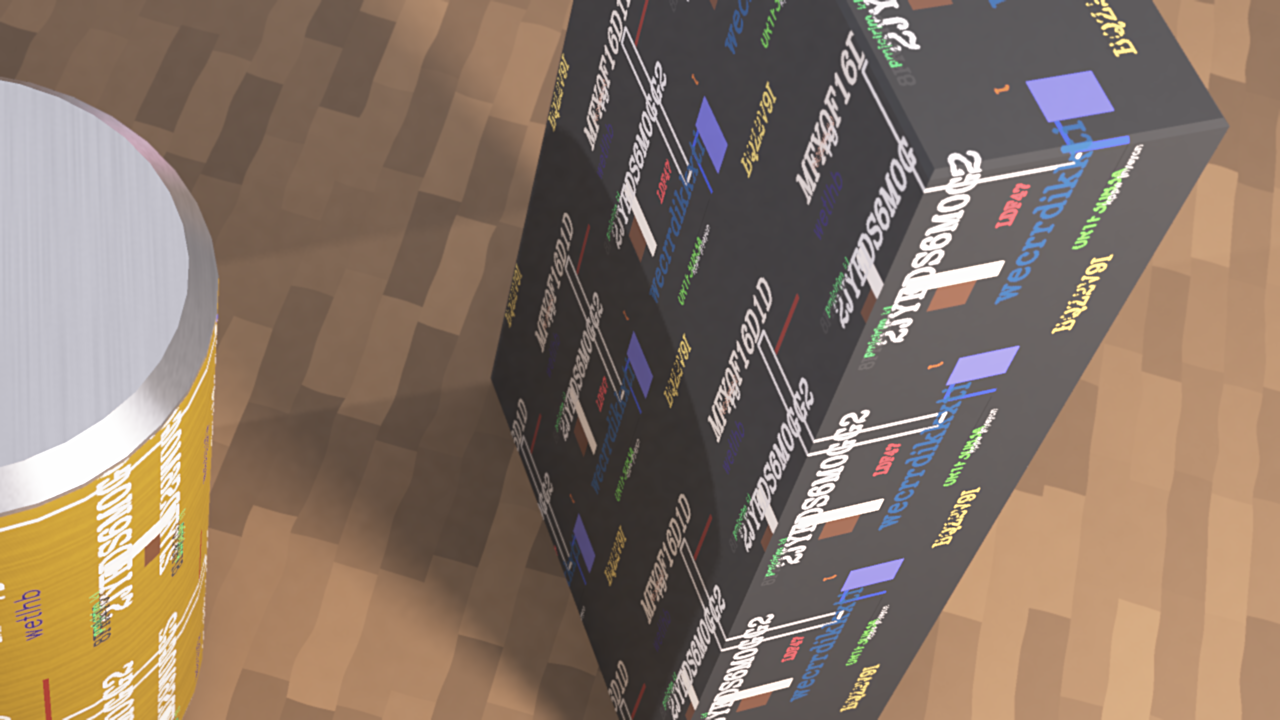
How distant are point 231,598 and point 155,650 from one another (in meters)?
0.056

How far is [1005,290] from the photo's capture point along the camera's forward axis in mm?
280

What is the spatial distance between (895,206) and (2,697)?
15.0cm

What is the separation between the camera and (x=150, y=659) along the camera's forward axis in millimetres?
345

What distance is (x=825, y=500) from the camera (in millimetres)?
313

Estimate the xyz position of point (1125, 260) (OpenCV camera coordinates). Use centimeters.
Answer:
(6.1, -1.2, 28.5)

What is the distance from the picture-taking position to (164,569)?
1.075 ft

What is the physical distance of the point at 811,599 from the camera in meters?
0.340

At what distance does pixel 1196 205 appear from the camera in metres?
0.496

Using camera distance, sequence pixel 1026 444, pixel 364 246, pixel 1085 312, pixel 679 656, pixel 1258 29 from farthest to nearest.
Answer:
pixel 1258 29 → pixel 364 246 → pixel 679 656 → pixel 1026 444 → pixel 1085 312

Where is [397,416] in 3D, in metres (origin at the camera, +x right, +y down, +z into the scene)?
(-0.046, 0.011, 0.428)

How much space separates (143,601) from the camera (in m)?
0.328

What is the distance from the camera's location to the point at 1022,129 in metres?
0.259

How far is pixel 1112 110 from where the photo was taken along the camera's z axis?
263 mm

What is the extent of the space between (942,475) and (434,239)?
0.163 meters

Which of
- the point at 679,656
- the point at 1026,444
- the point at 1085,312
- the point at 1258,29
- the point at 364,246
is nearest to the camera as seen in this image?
the point at 1085,312

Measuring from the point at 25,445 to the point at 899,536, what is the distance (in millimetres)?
125

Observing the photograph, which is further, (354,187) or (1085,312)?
(354,187)

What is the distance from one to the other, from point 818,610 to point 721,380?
44mm

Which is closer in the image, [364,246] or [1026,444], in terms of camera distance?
[1026,444]

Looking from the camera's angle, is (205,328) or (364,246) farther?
(364,246)

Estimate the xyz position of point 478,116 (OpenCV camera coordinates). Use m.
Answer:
(-0.034, -0.051, 0.474)

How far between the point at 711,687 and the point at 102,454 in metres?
0.110
